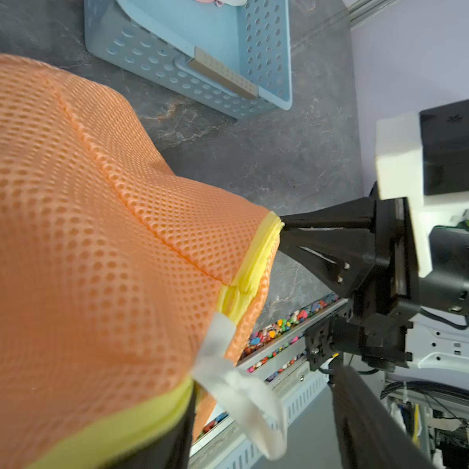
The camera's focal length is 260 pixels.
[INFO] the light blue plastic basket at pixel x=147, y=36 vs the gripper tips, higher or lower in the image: higher
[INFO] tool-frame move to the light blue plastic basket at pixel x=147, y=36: 3.5 inches left / 4.8 inches up / 7.3 inches forward
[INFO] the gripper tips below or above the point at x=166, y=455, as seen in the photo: above
